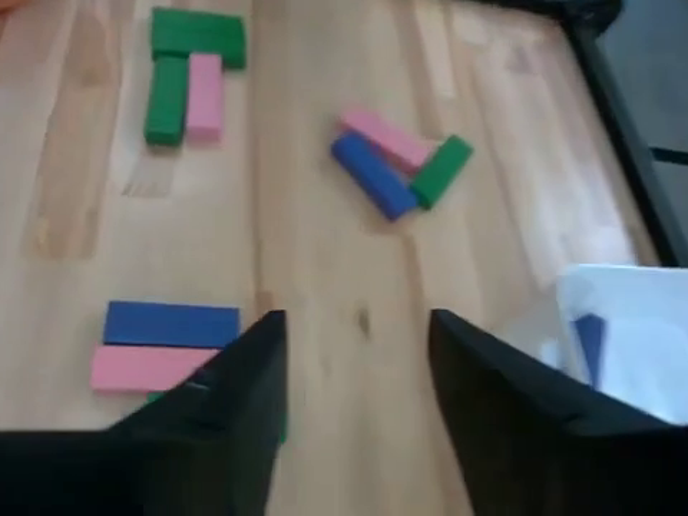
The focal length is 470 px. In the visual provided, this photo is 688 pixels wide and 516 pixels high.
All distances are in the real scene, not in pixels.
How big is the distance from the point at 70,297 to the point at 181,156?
122 millimetres

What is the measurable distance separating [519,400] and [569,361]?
0.702 feet

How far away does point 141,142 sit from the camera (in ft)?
1.058

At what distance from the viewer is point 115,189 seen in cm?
30.2

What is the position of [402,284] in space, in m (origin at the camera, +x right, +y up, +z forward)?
(0.041, -0.019, 0.334)

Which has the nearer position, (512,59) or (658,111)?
(512,59)

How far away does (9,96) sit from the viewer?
12.15 inches

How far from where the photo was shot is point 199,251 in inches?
11.86

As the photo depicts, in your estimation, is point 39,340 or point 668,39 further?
point 668,39

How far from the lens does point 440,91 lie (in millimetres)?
434

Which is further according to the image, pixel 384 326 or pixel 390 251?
pixel 390 251

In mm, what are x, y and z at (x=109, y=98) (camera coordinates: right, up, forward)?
(-171, 117, 331)

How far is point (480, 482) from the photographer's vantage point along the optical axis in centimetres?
8.3

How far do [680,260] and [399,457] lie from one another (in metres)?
0.302

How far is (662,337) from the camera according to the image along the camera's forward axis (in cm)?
37.4

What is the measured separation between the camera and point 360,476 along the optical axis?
0.888ft

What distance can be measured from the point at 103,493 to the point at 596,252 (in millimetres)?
434
